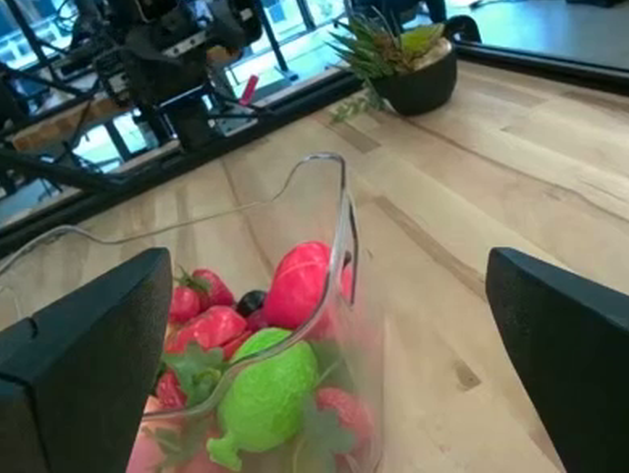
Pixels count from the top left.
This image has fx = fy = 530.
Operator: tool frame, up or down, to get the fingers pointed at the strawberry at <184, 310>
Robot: down
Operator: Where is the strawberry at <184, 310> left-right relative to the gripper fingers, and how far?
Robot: left: 82 mm
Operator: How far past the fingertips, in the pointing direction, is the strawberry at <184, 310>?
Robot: 197 mm
